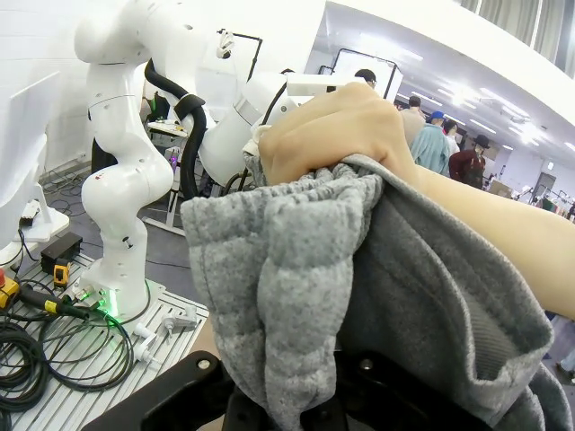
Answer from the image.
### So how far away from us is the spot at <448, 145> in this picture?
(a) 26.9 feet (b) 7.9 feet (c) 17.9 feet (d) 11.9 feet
(d) 11.9 feet

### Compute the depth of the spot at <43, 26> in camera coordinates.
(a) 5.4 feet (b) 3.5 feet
(a) 5.4 feet

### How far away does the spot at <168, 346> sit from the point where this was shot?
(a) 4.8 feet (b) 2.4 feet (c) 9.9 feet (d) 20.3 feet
(b) 2.4 feet

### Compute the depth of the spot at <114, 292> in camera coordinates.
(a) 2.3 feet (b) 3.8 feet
(a) 2.3 feet

